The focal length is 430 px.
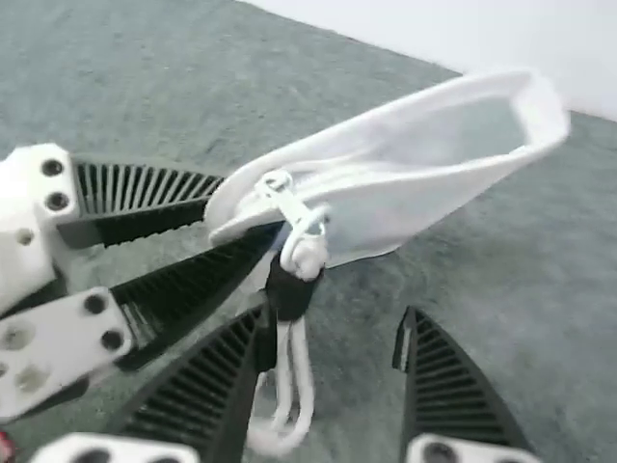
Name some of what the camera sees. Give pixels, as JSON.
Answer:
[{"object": "pull cord", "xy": [284, 406]}, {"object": "small metal slider", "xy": [281, 188]}]

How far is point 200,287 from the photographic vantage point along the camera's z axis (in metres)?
0.161

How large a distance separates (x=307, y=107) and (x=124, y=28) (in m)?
0.252

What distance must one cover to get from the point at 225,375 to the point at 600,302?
12.34 inches

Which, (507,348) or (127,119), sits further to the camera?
(127,119)

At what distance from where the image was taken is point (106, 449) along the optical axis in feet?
0.238

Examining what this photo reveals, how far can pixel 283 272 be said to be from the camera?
0.516ft

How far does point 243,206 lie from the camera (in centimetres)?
17.6

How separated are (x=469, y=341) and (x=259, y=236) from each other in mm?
192

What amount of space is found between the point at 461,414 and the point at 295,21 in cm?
51.5

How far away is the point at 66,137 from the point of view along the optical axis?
1.352 feet

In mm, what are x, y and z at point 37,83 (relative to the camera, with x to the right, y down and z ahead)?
(-291, -155, 452)

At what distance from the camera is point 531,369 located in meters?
0.292

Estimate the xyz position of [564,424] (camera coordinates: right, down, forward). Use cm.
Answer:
(15.6, 12.1, 27.4)

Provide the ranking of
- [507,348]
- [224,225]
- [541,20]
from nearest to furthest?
[224,225] → [507,348] → [541,20]

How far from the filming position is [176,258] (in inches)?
13.25

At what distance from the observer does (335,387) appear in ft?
0.942

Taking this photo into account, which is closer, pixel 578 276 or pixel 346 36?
pixel 578 276
